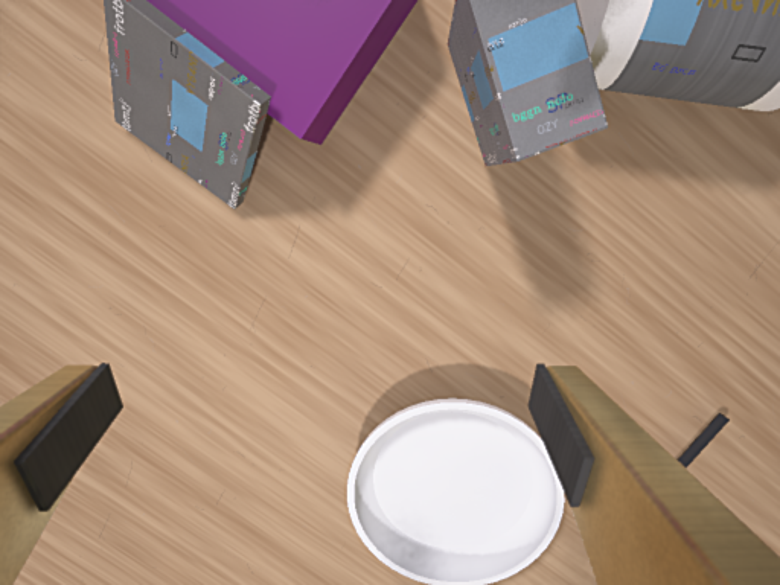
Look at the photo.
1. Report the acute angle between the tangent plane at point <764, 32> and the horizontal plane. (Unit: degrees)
about 18 deg
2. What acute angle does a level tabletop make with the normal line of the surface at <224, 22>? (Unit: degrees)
about 90 deg
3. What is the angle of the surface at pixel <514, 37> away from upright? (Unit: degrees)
about 90 deg
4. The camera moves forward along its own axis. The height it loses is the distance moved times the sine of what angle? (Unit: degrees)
about 75 deg
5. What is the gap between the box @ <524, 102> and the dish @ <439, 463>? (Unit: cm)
about 12.4 centimeters
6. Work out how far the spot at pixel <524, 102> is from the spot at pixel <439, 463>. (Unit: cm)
about 20.8 centimeters
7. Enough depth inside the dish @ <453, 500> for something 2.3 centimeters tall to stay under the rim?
no
